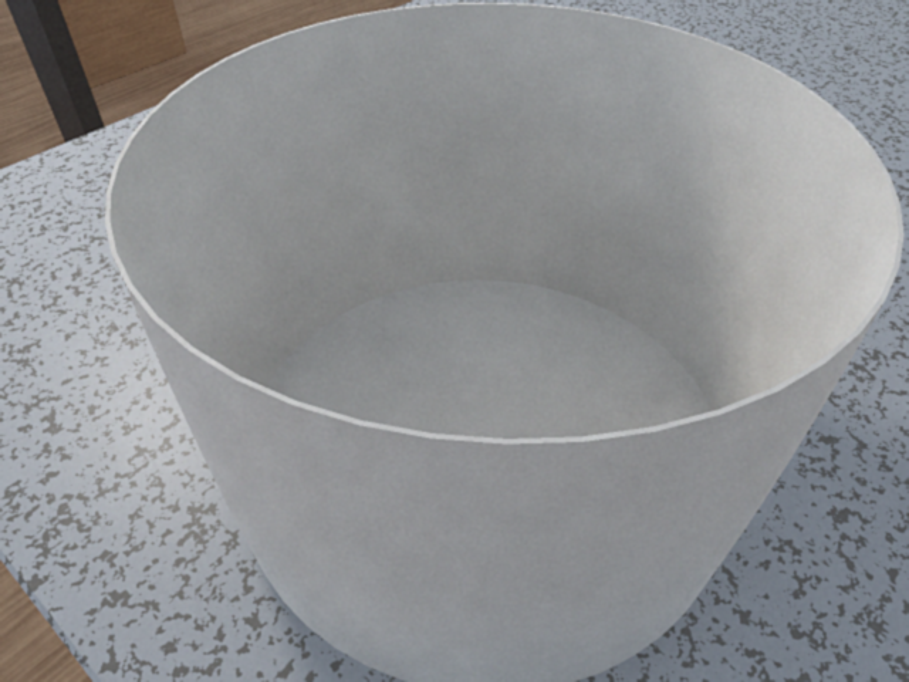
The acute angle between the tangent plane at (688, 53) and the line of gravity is 0°.
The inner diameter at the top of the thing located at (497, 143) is 206 millimetres.
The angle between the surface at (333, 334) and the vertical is 90°.
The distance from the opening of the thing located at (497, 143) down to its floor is 133 millimetres.
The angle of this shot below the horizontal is 45°.
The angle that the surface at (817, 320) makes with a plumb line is 1°.
